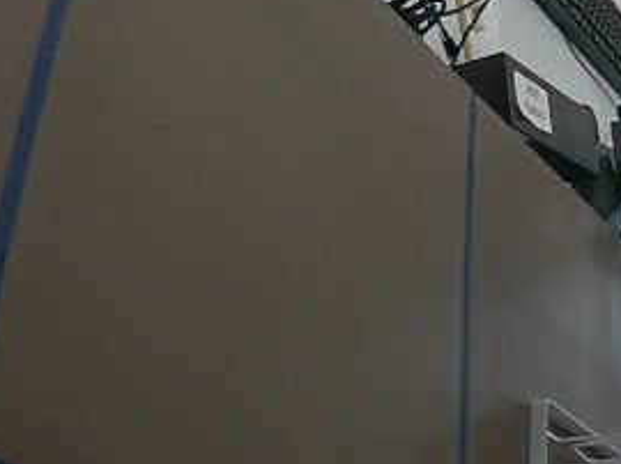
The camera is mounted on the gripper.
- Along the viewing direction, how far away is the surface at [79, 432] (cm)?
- 49 centimeters
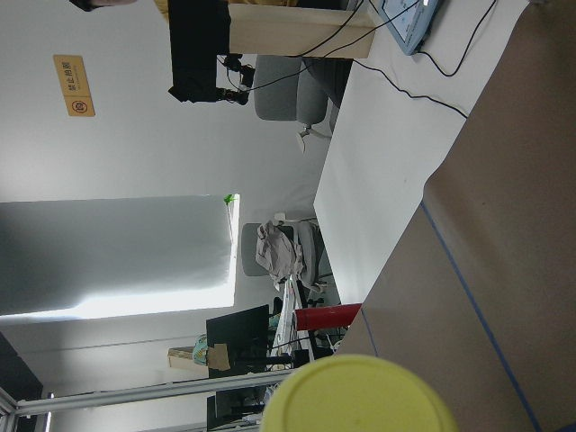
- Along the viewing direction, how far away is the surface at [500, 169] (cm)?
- 56 centimeters
